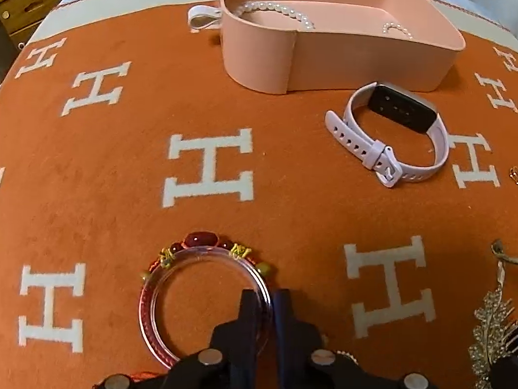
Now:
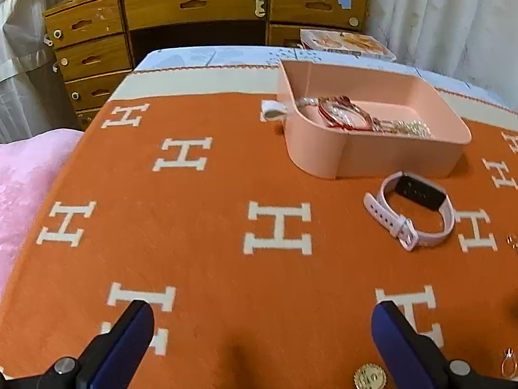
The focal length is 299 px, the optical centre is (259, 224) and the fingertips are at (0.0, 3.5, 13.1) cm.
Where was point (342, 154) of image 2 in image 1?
[293, 60]
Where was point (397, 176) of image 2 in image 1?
[370, 88]
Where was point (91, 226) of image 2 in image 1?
[0, 199]
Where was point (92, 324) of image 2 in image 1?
[8, 321]
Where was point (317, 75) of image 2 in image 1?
out of view
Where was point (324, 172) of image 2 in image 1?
[270, 86]
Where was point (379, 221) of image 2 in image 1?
[347, 147]
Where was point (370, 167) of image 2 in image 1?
[333, 77]
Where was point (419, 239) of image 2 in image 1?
[403, 172]
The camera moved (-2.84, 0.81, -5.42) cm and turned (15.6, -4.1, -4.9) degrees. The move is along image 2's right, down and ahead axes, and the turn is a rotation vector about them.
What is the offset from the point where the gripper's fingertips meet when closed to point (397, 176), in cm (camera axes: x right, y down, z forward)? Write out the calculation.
Match in image 1: (370, 88)
Lens distortion: too large to triangulate
Depth by eye ~ 21.9 cm
Right of the camera ~ 11.1 cm
Down from the camera ~ -3.8 cm
From the fingertips = (right, down, depth) - fingertips = (11.1, -3.8, 21.9) - (0.0, 3.5, 13.1) = (11.1, -7.3, 8.8) cm
Between the fingers? no
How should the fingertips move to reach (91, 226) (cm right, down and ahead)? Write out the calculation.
Match in image 1: (0, 199)
Lens distortion: too large to triangulate
Depth by eye ~ 20.9 cm
Right of the camera ~ -13.2 cm
Down from the camera ~ 0.2 cm
From the fingertips = (right, down, depth) - fingertips = (-13.2, 0.2, 20.9) - (0.0, 3.5, 13.1) = (-13.2, -3.3, 7.8) cm
Between the fingers? no
